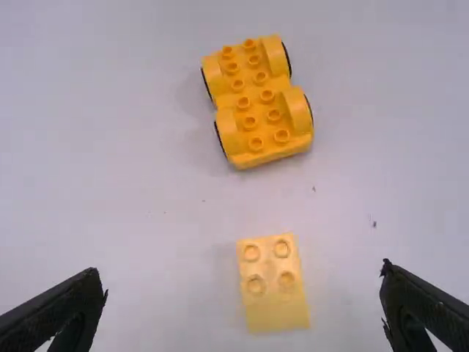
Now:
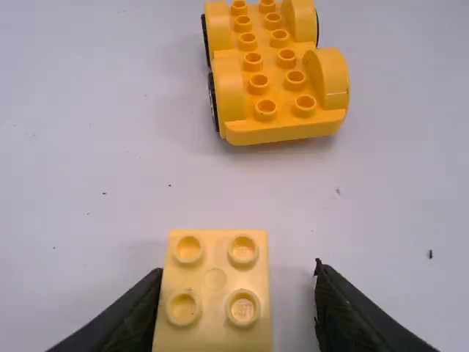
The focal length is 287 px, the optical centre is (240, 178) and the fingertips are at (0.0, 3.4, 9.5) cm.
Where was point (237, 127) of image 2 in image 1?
[238, 159]
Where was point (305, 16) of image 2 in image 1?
[276, 57]
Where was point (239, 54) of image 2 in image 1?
[233, 101]
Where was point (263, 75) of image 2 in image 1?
[251, 116]
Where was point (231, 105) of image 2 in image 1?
[233, 146]
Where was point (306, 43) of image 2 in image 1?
[281, 77]
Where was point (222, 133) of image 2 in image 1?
[229, 160]
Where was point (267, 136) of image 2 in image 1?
[260, 160]
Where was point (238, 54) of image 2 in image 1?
[232, 101]
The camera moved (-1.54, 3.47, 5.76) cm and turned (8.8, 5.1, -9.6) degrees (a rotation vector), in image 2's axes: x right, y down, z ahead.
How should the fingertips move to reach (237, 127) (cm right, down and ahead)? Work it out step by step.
Same point in image 1: (238, 159)
Lens distortion: small
With the camera's turn undone = (238, 159) rotated by (-8.8, -5.1, 9.6) degrees = (212, 201)
Disparity in y = 201 − 127 = 74 px
Pixels from centre = 201 − 178 = 23 px
Depth = (focal length × move down − pixels from centre × move ahead) ÷ disparity = (287 × 3.47 − 23 × 5.76) ÷ 74 = (995.89 − 132.48) ÷ 74 = 863.41 ÷ 74 = 11.7 cm
Right of the camera = (x − centre x) × depth ÷ focal length = (237 − 240) × 11.7 ÷ 287 = -0.1 cm
Down from the camera = (y − centre y) × depth ÷ focal length = (127 − 178) × 11.7 ÷ 287 = -2.1 cm
Offset = (right, down, depth) − fingertips = (-0.1, -2.1, 11.7) − (0.0, 3.4, 9.5) = (-0.1, -5.5, 2.2) cm
If I closed now, would that point be between the fingertips? no
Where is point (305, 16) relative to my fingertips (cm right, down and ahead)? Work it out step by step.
Same point in image 1: (276, 57)
Lens distortion: small
With the camera's turn undone = (276, 57) rotated by (-8.8, -5.1, 9.6) degrees = (264, 112)
Disparity in y = 112 − 16 = 96 px
Pixels from centre = 112 − 178 = -66 px
Depth = (focal length × move down − pixels from centre × move ahead) ÷ disparity = (287 × 3.47 − (-66) × 5.76) ÷ 96 = (995.89 − (-380.16)) ÷ 96 = 1376.05 ÷ 96 = 14.3 cm
Right of the camera = (x − centre x) × depth ÷ focal length = (305 − 240) × 14.3 ÷ 287 = 3.2 cm
Down from the camera = (y − centre y) × depth ÷ focal length = (16 − 178) × 14.3 ÷ 287 = -8.1 cm
Offset = (right, down, depth) − fingertips = (3.2, -8.1, 14.3) − (0.0, 3.4, 9.5) = (3.2, -11.5, 4.8) cm
If I closed now, would that point be between the fingertips? no
